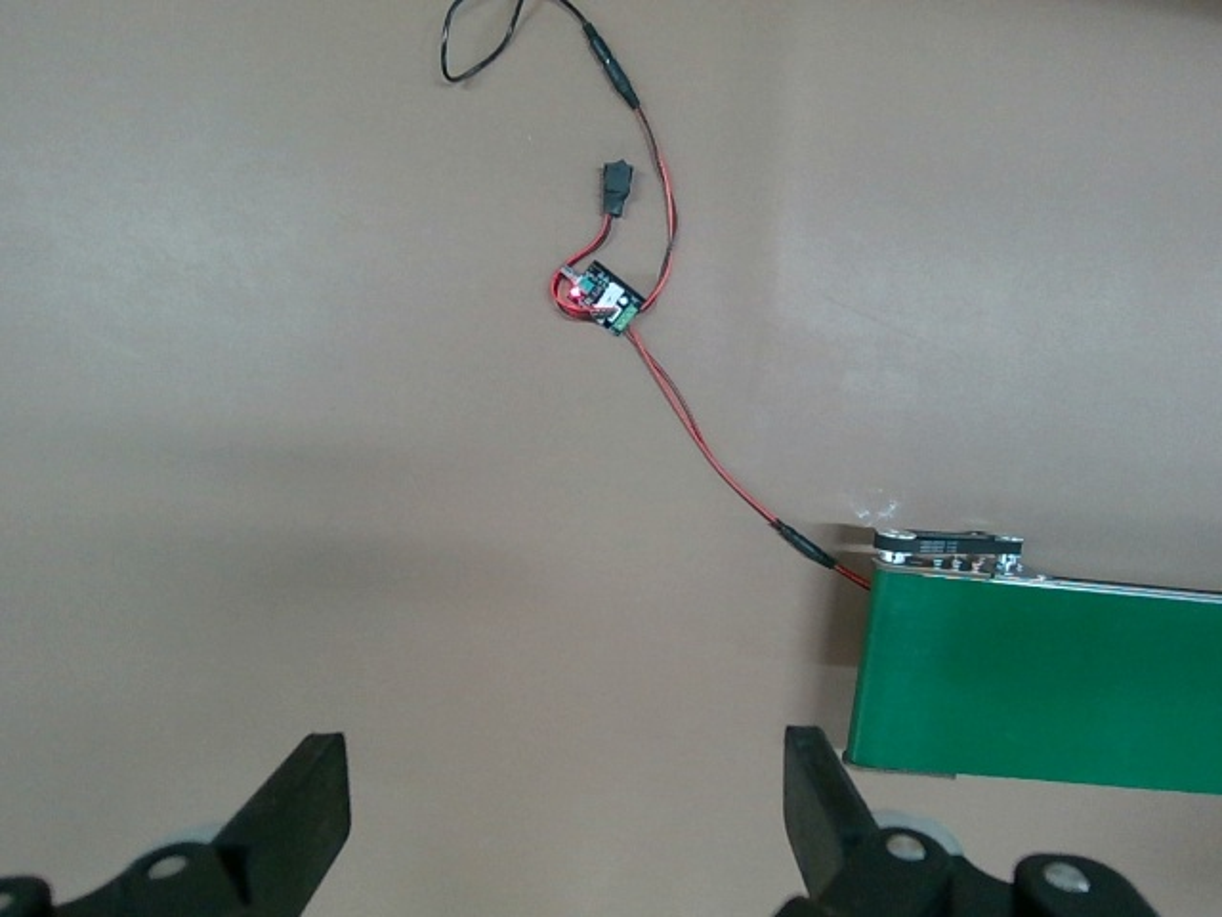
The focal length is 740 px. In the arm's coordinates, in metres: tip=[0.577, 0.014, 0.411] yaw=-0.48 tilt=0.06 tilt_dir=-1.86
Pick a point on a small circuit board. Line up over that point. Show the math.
Small circuit board: pixel (600, 291)
Going straight down, the gripper lands at: (598, 469)
Error right in the picture ≈ 0.005 m
Error up in the picture ≈ 0.134 m
Picture right, in the arm's axes = (cos(yaw), sin(yaw)) = (cos(-0.48), sin(-0.48)) = (0.887, -0.462)
Picture up, in the arm's axes = (-sin(yaw), cos(yaw)) = (0.462, 0.887)
Move = error right × picture right + error up × picture up = 0.005 × (0.887, -0.462) + 0.134 × (0.462, 0.887) = (0.066, 0.117) m
New position = tip + move = (0.577, 0.014) + (0.066, 0.117) = (0.643, 0.131) m
Distance to move = √(0.066² + 0.117²) = 0.134 m
Lined up before the move (within 0.02 m)? 0.134 ≥ 0.02, so no
